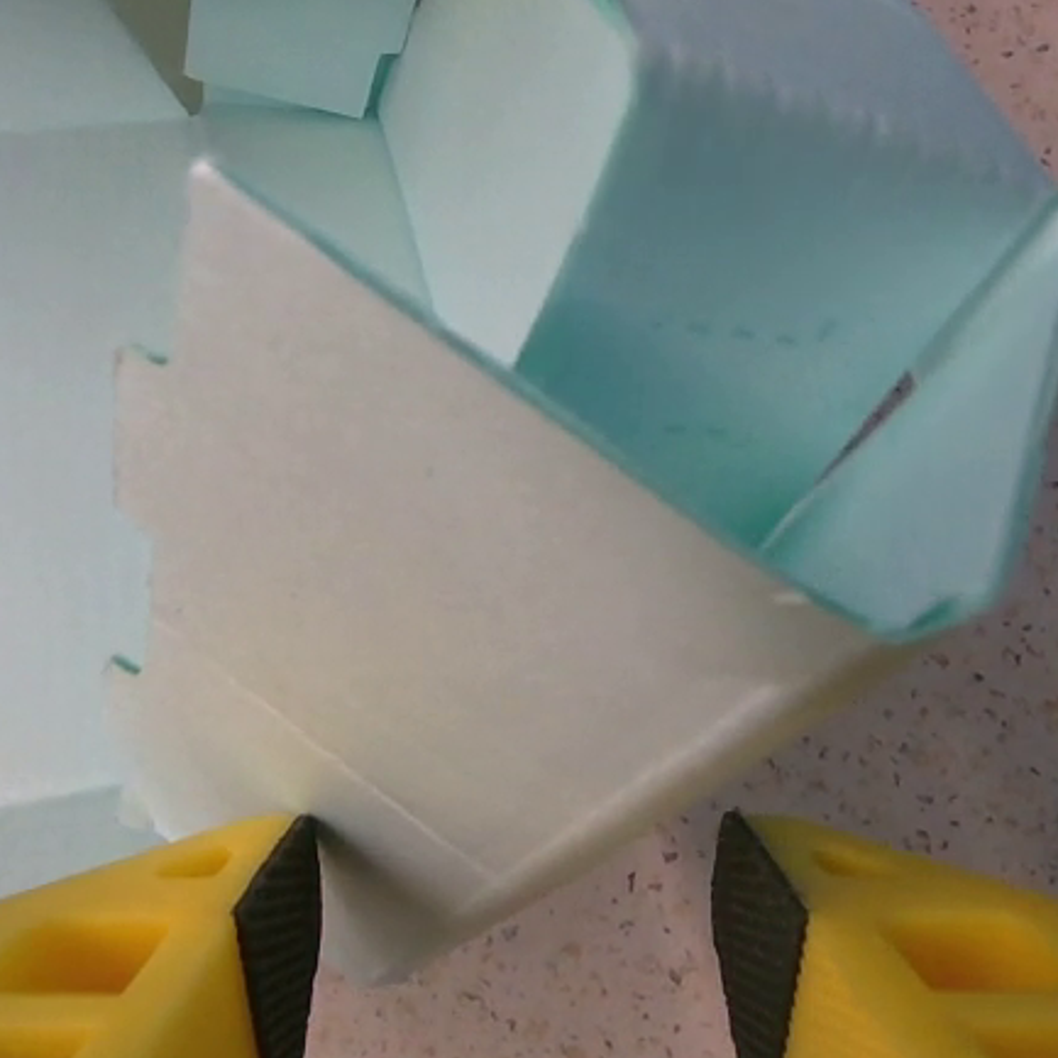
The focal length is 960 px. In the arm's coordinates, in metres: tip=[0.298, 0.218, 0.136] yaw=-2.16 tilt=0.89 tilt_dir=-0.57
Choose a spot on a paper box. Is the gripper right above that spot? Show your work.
Paper box: at (602, 590)
Spot straight below the gripper: (518, 863)
Offset right in the picture ≈ 0.007 m
Offset up in the picture ≈ 0.013 m
Picture right, in the arm's axes = (cos(yaw), sin(yaw)) = (cos(-2.16), sin(-2.16)) = (-0.556, -0.831)
Picture up, in the arm's axes = (-sin(yaw), cos(yaw)) = (0.831, -0.556)
Move = offset right * picture right + offset up * picture up = 0.007 * (-0.556, -0.831) + 0.013 * (0.831, -0.556) = (0.007, -0.013) m
Target = tip + move = (0.298, 0.218) + (0.007, -0.013) = (0.305, 0.205) m
Length of the move = sqrt(0.007^2 + (-0.013)^2) = 0.015 m
Lined up (within 0.02 m)? 0.015 < 0.02, so yes
